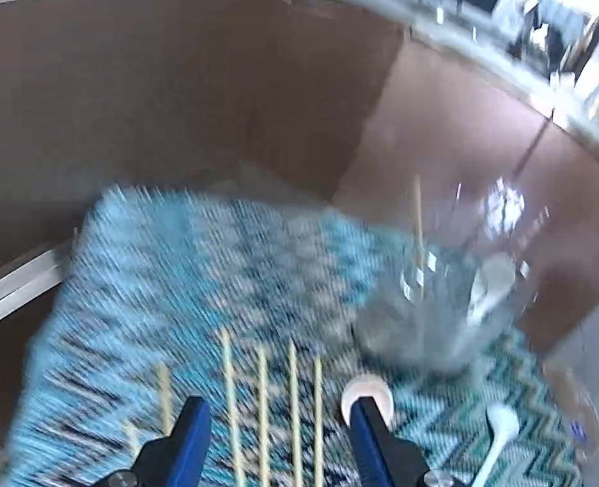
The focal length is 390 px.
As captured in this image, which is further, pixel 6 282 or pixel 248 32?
pixel 248 32

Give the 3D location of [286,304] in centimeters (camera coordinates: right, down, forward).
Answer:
(-1.4, 6.3, 40.4)

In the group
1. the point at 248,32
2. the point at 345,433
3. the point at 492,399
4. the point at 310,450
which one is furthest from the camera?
the point at 248,32

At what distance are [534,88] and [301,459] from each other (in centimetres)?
103.8

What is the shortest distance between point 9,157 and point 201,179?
0.342m

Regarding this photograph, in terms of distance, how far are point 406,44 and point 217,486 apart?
1120mm

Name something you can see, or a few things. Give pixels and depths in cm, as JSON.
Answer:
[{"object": "zigzag cloth", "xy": [172, 282], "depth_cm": 37.8}, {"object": "utensil holder", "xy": [441, 314], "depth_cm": 33.1}, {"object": "spoon", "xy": [492, 286], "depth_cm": 36.3}, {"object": "cabinets", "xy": [96, 116], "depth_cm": 36.2}]

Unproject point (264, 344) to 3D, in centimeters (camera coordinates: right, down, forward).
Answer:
(-3.3, 9.4, 35.7)

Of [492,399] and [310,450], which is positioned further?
[492,399]

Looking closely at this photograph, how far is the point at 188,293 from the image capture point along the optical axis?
1.230 feet

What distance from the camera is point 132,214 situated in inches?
17.15

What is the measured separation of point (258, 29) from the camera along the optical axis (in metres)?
0.502

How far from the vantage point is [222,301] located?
14.99 inches

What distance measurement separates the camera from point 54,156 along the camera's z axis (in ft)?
1.123

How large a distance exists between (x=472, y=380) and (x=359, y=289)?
0.574 ft

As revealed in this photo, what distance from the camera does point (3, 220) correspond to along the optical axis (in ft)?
1.043

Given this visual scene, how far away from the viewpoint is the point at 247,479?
0.253 metres

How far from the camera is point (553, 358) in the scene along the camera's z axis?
1034mm
